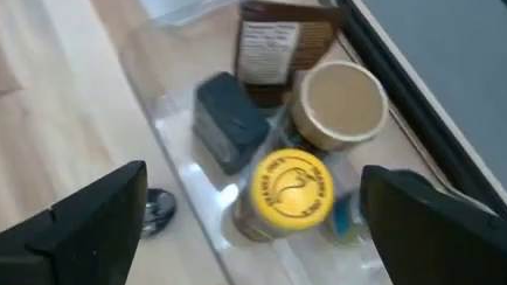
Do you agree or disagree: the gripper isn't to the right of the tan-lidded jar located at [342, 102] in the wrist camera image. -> Agree
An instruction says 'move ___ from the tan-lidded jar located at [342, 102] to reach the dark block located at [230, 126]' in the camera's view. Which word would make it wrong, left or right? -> Right
